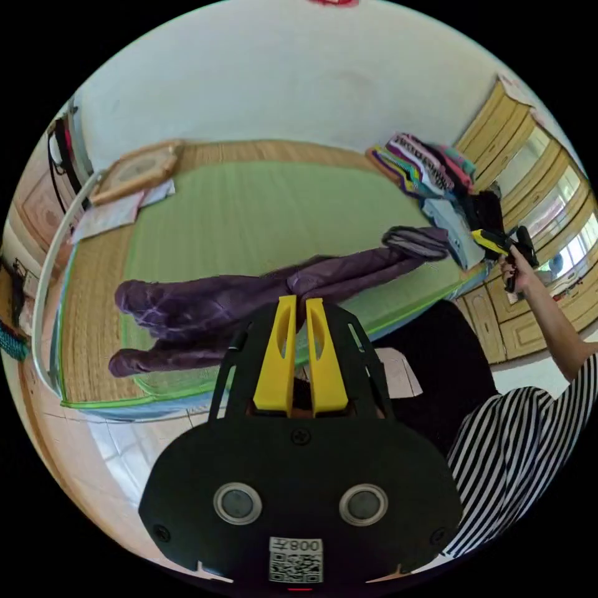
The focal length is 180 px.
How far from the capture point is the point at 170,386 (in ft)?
0.986

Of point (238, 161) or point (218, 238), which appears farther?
point (238, 161)

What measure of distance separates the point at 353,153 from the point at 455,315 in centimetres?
138.1

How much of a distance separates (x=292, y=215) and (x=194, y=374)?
1.933 feet

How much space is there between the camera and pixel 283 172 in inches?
27.77

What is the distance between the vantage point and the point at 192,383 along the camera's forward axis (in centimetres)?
31.2

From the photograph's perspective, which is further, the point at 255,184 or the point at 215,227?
the point at 255,184

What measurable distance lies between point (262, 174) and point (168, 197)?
42.8 centimetres

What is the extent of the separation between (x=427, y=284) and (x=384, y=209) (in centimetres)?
46.2

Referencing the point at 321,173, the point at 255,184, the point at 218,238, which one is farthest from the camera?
the point at 321,173

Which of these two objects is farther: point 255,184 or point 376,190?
point 376,190

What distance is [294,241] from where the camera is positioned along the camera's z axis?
0.556 m

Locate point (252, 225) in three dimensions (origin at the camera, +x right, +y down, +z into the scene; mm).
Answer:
(-167, -263, 539)

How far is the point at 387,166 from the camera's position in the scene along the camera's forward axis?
39.17 inches

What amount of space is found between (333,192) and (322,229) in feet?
0.959

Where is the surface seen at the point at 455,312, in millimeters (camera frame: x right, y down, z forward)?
(623, 32, 549)

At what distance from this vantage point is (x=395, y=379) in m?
1.169

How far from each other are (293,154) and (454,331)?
120.8 cm

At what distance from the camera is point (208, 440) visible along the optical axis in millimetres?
44

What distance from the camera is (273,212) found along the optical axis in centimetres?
58.5

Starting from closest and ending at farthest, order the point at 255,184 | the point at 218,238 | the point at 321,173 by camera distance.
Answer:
the point at 218,238 → the point at 255,184 → the point at 321,173

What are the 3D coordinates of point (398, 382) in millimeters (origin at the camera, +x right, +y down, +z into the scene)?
(756, 613, 1172)

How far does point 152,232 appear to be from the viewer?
1.423 ft
